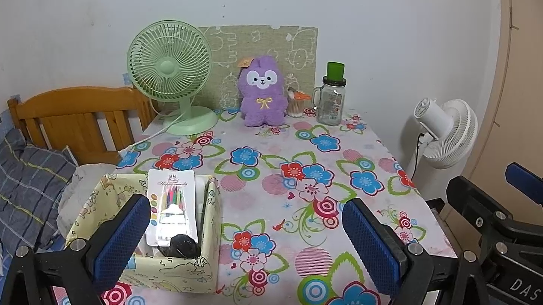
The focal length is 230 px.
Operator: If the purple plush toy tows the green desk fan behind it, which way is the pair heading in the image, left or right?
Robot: Right.
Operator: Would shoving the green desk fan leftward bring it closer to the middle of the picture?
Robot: No.
